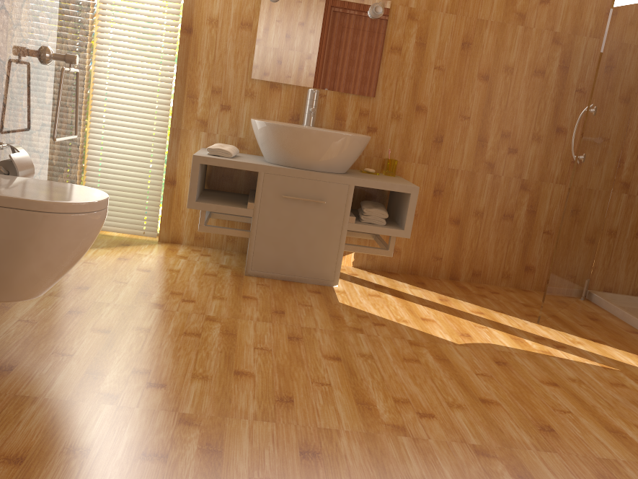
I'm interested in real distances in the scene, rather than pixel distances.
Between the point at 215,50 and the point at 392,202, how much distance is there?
1.29 m

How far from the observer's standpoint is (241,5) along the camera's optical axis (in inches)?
135

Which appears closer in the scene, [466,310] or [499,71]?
[466,310]

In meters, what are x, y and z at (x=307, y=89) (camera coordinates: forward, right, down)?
(3.56, -0.06, -0.84)

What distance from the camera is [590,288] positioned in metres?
3.96

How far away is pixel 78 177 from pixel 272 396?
2.08 meters

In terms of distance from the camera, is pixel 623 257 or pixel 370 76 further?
pixel 623 257

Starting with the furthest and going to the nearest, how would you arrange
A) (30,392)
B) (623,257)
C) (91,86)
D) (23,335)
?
(623,257) → (91,86) → (23,335) → (30,392)

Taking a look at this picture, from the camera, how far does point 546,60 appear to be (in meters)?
3.64

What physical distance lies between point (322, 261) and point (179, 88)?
4.10 ft

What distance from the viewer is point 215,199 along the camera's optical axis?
3.31 meters

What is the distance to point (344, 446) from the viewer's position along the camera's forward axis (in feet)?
5.66

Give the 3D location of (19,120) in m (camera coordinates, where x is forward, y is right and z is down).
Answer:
(2.50, -1.19, -0.47)

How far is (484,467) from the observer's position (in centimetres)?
174

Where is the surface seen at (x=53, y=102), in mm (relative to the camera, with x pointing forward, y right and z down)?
(2888, -1211, -624)

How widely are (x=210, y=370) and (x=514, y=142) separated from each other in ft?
7.97

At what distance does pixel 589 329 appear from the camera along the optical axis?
3.26 metres

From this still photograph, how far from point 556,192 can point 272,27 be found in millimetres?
1897

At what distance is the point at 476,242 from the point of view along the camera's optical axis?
383 centimetres

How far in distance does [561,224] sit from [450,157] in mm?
874

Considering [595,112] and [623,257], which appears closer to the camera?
[595,112]

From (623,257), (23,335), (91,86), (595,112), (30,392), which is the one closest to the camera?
(30,392)

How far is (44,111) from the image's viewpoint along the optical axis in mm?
2779
